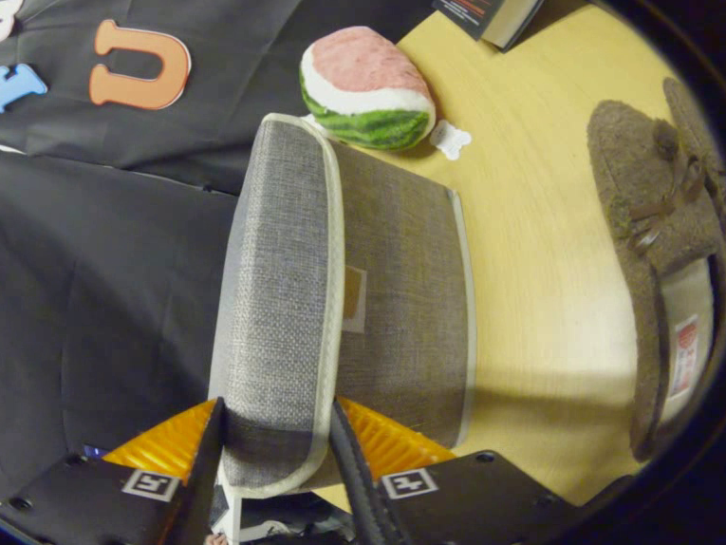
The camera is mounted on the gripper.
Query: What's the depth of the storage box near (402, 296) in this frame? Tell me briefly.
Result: Roughly 20.1 cm from the viewpoint.
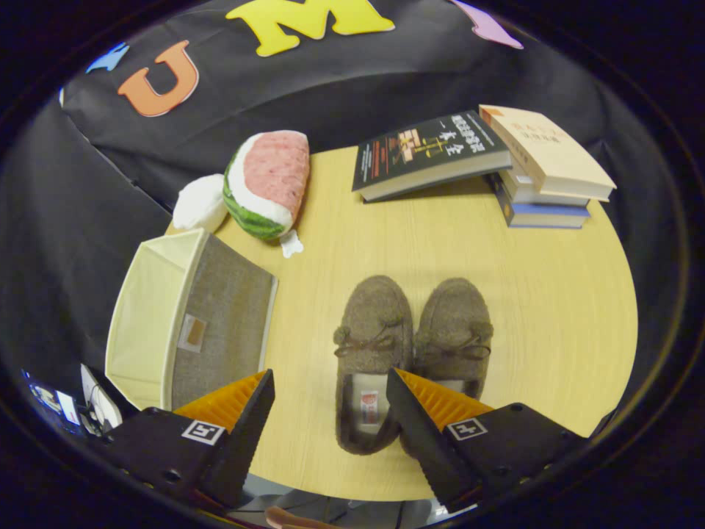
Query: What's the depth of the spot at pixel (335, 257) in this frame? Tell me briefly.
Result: Roughly 37.5 cm from the viewpoint.
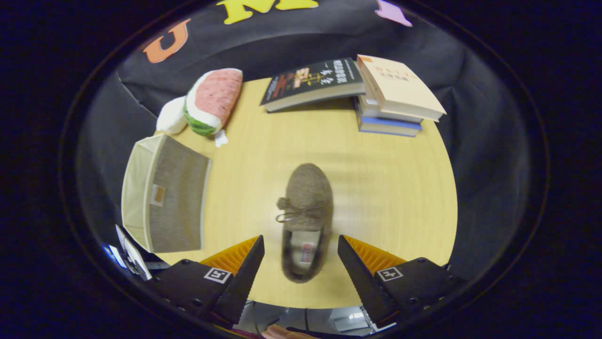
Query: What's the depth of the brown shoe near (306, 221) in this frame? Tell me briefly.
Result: Roughly 20.6 cm from the viewpoint.
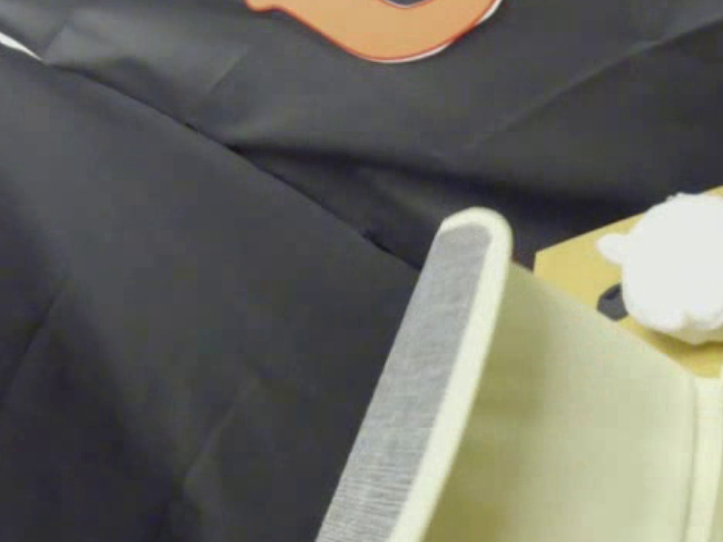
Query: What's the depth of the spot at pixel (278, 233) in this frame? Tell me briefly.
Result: Roughly 86.1 cm from the viewpoint.
